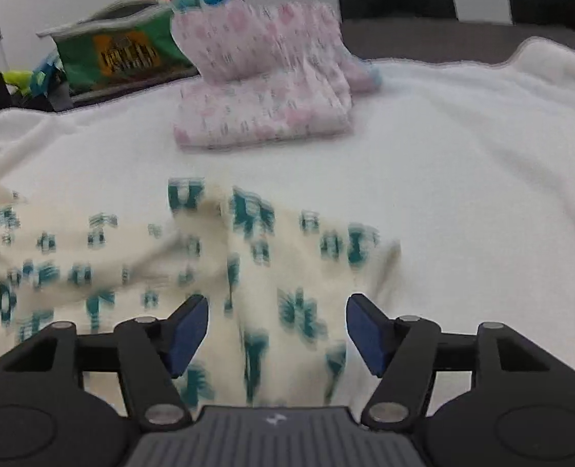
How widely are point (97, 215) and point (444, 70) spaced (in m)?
0.428

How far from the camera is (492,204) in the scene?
0.234m

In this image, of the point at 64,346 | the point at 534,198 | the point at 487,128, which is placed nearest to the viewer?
the point at 64,346

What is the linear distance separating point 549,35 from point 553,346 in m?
0.840

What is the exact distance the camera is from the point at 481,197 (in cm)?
24.0

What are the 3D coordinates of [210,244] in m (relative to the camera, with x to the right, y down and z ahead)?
(-0.041, 0.006, 0.203)

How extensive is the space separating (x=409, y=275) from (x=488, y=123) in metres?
0.210

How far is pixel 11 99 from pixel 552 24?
5.527 ft

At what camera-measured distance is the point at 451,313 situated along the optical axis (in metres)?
0.176

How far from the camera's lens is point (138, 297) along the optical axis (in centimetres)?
18.4

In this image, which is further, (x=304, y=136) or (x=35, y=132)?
(x=35, y=132)

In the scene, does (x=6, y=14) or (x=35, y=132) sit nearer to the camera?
(x=35, y=132)

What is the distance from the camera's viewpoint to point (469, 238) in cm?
21.3

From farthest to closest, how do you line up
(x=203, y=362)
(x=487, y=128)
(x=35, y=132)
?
(x=35, y=132), (x=487, y=128), (x=203, y=362)

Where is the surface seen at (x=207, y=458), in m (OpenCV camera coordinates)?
(-0.011, 0.033, 0.049)

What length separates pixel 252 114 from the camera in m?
0.336

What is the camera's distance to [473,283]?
0.188m

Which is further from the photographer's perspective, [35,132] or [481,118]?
[35,132]

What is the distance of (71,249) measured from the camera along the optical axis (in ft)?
0.683

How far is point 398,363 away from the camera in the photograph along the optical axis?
3.00 inches

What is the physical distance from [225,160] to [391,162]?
0.463 ft

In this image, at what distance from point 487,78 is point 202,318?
44.6 cm

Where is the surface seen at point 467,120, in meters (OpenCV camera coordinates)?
(0.173, -0.106, 0.327)
